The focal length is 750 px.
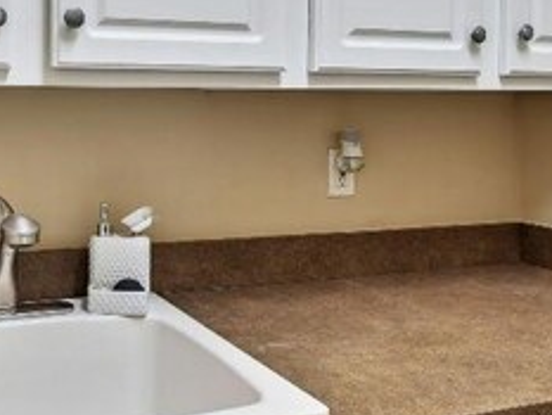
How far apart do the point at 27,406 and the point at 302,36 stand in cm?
79

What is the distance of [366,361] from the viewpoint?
126 centimetres

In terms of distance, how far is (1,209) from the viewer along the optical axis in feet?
4.14

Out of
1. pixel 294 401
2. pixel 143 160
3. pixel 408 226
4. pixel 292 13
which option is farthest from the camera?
pixel 408 226

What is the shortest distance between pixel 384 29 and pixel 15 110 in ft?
2.29

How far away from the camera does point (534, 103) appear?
204 centimetres

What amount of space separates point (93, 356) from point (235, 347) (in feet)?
0.90

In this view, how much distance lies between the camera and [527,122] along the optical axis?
2.06m

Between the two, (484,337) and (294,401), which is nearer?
(294,401)

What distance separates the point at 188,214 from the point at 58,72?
0.57m

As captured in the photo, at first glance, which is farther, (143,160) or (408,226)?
(408,226)

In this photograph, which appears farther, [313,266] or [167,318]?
[313,266]

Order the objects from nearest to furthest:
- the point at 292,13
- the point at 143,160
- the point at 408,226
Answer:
1. the point at 292,13
2. the point at 143,160
3. the point at 408,226

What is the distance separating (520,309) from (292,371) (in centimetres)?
63

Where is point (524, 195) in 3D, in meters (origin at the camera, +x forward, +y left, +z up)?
(2.10, -0.60, 0.04)

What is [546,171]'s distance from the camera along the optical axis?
2034 millimetres

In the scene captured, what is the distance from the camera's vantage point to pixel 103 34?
1.10 metres

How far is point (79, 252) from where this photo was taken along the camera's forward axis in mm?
1459

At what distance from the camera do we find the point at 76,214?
1.46m

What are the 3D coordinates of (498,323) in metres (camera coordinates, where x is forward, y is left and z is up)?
(1.54, -0.38, -0.20)

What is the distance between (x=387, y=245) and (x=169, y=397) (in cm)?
75

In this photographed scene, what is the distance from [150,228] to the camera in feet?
5.08

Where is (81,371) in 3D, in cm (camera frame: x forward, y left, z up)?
(134, 35, -29)
